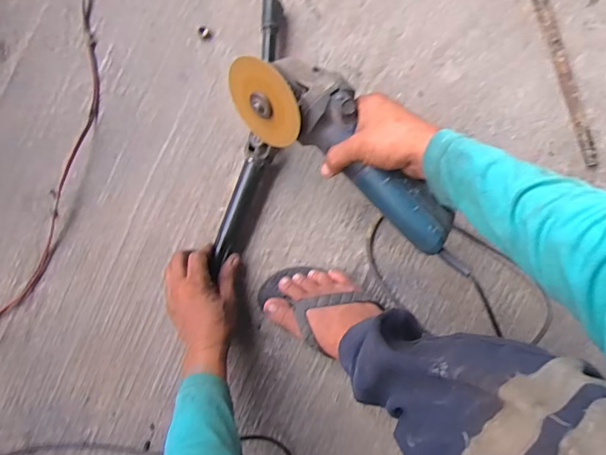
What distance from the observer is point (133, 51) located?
59.7 cm

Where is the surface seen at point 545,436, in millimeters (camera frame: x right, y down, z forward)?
(100, 86, 180)

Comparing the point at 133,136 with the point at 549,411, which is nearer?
the point at 549,411

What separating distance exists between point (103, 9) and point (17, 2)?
5.28 inches

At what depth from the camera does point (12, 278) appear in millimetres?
591

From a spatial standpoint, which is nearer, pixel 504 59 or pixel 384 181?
pixel 384 181

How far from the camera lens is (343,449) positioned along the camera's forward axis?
0.618m

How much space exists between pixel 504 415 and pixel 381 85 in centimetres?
49.9

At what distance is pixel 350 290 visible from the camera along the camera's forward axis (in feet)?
1.894

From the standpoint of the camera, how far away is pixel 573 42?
0.619m

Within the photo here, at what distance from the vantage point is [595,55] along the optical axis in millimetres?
624

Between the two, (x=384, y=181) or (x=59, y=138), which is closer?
(x=384, y=181)

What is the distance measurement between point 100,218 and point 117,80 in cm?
18.9

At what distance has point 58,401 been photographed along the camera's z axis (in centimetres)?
59.9

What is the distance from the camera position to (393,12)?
0.611 meters

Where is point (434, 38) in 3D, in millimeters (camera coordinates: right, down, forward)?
(185, -265, 612)

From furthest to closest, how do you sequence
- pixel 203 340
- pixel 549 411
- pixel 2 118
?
1. pixel 2 118
2. pixel 203 340
3. pixel 549 411

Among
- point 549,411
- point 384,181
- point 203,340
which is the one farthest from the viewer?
point 203,340

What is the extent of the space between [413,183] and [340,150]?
0.275 feet

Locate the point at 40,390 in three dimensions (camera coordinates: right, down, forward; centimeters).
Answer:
(-35.6, 22.2, 59.4)

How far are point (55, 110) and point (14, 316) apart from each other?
0.284 m

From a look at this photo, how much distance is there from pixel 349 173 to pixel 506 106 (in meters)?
0.301

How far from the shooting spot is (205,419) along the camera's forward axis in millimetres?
462
